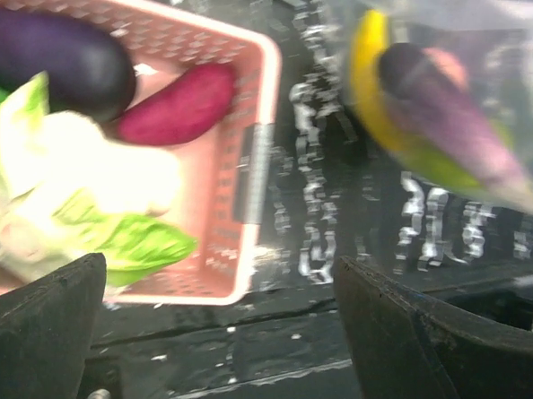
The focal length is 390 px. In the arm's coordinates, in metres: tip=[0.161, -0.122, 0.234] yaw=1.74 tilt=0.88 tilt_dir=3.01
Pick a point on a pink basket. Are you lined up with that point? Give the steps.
Pink basket: pixel (173, 39)
Where the gripper would land if it went straight down: (165, 239)
Error right in the image ≈ 0.022 m
Error up in the image ≈ 0.151 m
Image right, in the arm's axes = (cos(yaw), sin(yaw)) = (cos(1.74), sin(1.74)) = (-0.168, 0.986)
Image up, in the arm's axes = (-sin(yaw), cos(yaw)) = (-0.986, -0.168)
Move = error right · image right + error up · image up = 0.022 · (-0.168, 0.986) + 0.151 · (-0.986, -0.168) = (-0.153, -0.004) m
Goal = tip + move = (0.161, -0.122) + (-0.153, -0.004) = (0.008, -0.126) m
Distance to move = √((-0.153)² + (-0.004)²) = 0.153 m
Lined up (within 0.02 m)? 0.153 ≥ 0.02, so no
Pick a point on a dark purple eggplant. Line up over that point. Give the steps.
Dark purple eggplant: pixel (10, 45)
Where the gripper would land if it went straight down: (165, 239)
Error right in the image ≈ -0.092 m
Error up in the image ≈ 0.125 m
Image right, in the arm's axes = (cos(yaw), sin(yaw)) = (cos(1.74), sin(1.74)) = (-0.168, 0.986)
Image up, in the arm's axes = (-sin(yaw), cos(yaw)) = (-0.986, -0.168)
Move = error right · image right + error up · image up = -0.092 · (-0.168, 0.986) + 0.125 · (-0.986, -0.168) = (-0.108, -0.112) m
Goal = tip + move = (0.161, -0.122) + (-0.108, -0.112) = (0.053, -0.234) m
Distance to move = √((-0.108)² + (-0.112)²) = 0.156 m
Already lined up (within 0.02 m)? 0.156 ≥ 0.02, so no
